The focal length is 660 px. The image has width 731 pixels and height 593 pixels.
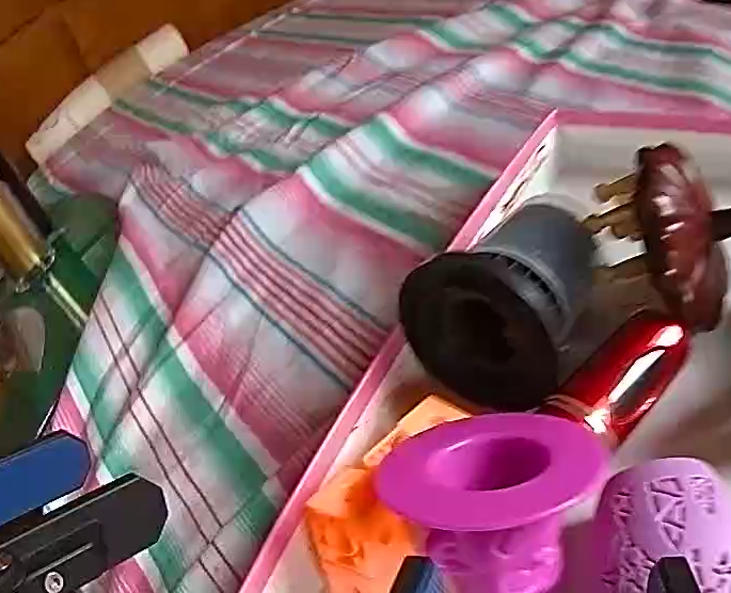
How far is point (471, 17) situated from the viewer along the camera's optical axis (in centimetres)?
51.6

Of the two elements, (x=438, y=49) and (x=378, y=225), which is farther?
(x=438, y=49)

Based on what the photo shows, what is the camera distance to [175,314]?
0.334 metres

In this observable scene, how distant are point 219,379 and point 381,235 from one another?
0.107 metres

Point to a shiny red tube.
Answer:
(623,381)

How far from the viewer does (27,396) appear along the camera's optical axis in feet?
1.215

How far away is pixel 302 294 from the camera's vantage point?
320mm

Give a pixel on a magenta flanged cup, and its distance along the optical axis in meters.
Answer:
(490,498), 0.141 meters

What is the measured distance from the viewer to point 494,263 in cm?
19.1

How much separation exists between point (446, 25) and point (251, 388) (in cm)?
37.1

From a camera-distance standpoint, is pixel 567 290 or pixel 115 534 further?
pixel 567 290

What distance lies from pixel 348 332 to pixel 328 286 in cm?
3.9

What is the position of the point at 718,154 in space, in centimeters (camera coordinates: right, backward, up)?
(15.3, -25.9, 6.9)

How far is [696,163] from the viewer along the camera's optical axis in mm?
268

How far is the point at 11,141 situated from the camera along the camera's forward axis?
824 mm

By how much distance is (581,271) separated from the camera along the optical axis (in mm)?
208

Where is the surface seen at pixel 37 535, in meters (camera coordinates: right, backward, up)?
(-0.077, -0.128, -0.048)

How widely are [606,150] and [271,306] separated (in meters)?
0.177

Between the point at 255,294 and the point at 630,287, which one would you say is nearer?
the point at 630,287
